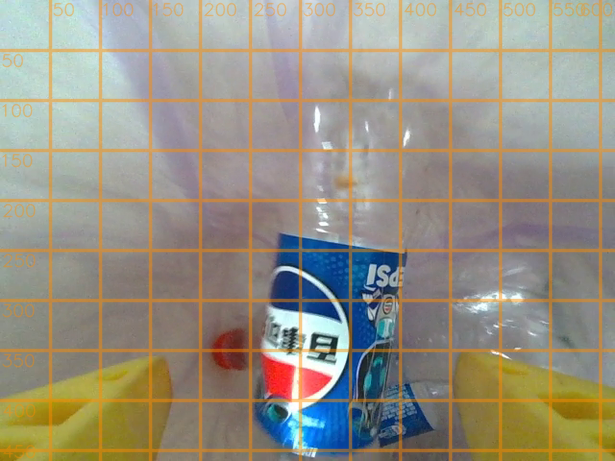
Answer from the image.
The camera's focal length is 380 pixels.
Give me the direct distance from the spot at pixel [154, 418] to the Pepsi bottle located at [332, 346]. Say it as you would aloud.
seven centimetres

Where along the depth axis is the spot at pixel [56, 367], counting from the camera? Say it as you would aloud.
fifteen centimetres

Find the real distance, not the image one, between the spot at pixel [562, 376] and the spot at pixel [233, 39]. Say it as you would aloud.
thirteen centimetres

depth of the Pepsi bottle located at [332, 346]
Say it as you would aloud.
thirteen centimetres

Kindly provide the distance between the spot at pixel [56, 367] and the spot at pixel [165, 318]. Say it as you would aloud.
eight centimetres

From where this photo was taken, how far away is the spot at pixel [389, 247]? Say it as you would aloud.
fourteen centimetres

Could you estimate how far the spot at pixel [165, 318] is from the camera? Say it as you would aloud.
twenty-three centimetres

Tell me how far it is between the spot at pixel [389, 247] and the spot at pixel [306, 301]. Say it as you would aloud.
four centimetres

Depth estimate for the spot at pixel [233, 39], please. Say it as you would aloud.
twelve centimetres

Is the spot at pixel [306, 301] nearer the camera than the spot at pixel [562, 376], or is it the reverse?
the spot at pixel [562, 376]

